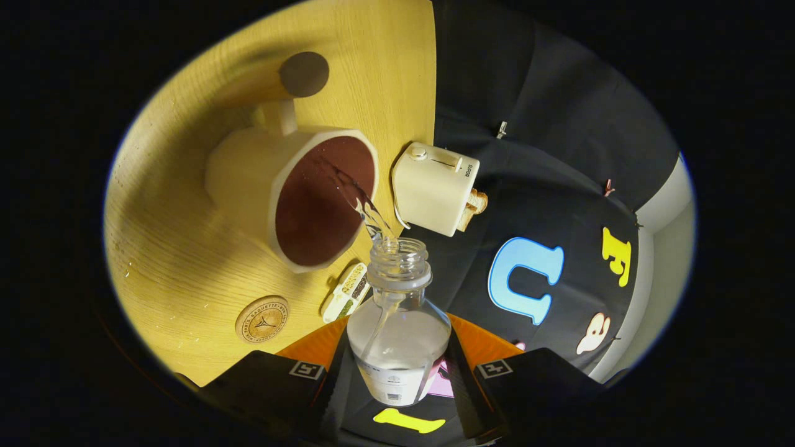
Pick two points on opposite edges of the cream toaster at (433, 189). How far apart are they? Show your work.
Real span ≈ 14.9 cm
Edges: (391, 176), (468, 200)
Span in the image = √((468 - 391)² + (200 - 176)²) = 81 px
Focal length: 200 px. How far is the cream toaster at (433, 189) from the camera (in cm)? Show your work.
Distance from the camera = focal length · real span / span in the image = 200 · 14.9 / 81 = 36.8 cm
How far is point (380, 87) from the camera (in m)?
0.223
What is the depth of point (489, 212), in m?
0.686
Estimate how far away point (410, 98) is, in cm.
31.4
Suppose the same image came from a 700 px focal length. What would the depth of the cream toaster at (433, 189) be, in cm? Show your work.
Distance from the camera = focal length · real span / span in the image = 700 · 14.9 / 81 = 128.8 cm
